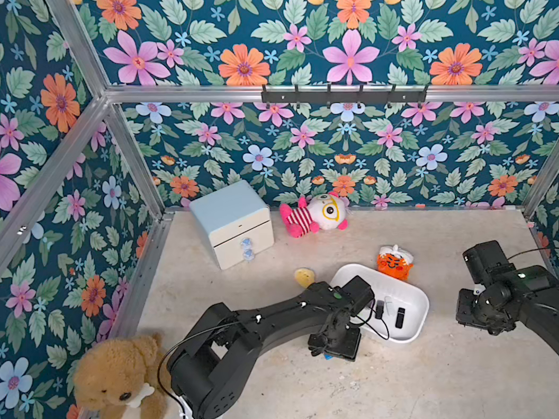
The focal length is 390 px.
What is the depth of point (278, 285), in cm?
106.6
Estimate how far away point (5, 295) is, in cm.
70.0
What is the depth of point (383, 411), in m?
0.844
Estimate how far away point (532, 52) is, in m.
0.893
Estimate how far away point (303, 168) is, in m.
1.156
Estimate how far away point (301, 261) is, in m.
1.114
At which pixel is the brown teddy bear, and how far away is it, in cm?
(113, 375), 70.0 cm
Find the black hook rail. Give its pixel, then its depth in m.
(297, 96), 0.938 m
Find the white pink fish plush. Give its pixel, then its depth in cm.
(313, 213), 112.6 cm
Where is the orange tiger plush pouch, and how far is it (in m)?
(396, 261), 1.034 m
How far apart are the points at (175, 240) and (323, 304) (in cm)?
68.9
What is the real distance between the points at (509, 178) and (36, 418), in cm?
132.7
